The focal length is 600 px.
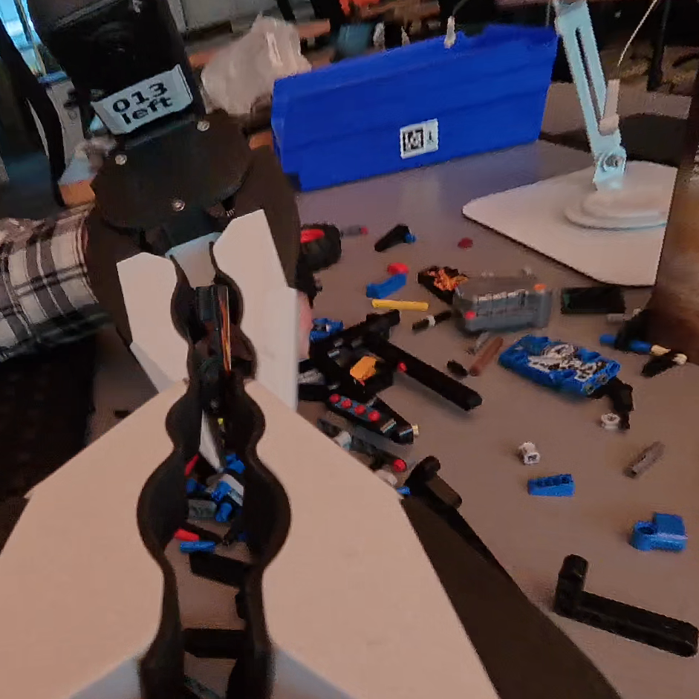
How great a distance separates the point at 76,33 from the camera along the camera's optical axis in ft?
0.677

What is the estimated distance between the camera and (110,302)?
243 millimetres

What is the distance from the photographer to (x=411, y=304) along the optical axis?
1.435ft

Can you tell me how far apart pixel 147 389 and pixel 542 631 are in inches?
13.56

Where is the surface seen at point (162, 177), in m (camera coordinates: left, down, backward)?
(0.086, -0.075, -0.266)

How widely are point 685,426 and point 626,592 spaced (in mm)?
106

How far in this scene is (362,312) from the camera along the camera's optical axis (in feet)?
1.467

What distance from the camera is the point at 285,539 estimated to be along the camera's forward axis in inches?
3.31

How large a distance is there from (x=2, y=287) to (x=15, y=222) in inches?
2.88

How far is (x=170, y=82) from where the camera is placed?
0.254m

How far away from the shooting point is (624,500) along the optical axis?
26.7 centimetres

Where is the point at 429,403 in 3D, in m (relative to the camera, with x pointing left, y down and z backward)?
(-0.038, 0.031, -0.340)

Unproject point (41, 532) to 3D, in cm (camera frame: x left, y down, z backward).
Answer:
(4.4, 2.6, -7.6)

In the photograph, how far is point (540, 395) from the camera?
337 mm

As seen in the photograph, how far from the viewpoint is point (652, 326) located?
35.8cm
